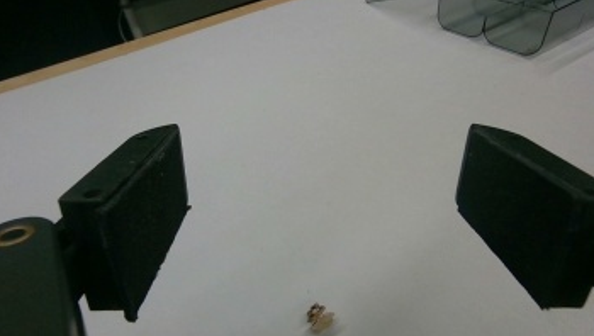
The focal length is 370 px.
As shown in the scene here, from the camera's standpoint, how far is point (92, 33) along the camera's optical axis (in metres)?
1.718

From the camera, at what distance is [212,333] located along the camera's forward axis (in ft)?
0.613

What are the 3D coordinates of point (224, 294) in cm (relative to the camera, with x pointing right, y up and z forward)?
(-4.0, -6.9, 20.3)

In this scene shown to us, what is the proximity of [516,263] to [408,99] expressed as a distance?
0.255 metres

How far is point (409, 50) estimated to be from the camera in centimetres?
39.2

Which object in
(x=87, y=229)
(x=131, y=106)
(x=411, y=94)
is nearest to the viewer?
(x=87, y=229)

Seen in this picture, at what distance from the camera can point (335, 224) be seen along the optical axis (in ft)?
0.754

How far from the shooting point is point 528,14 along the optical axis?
12.99 inches

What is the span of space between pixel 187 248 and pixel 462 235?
6.49 inches

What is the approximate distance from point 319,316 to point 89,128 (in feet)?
0.963

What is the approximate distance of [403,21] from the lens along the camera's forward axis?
0.453 metres

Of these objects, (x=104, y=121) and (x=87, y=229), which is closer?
(x=87, y=229)

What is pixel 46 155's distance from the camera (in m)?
0.326

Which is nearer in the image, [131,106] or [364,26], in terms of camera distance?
[131,106]

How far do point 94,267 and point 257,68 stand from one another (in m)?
0.355

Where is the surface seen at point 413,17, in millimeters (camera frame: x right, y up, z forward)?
(146, 189, 459)

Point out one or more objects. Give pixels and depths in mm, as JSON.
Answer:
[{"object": "small tan crumb-like scrap", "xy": [319, 318], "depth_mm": 181}]

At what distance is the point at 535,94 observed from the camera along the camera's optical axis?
30.6 centimetres
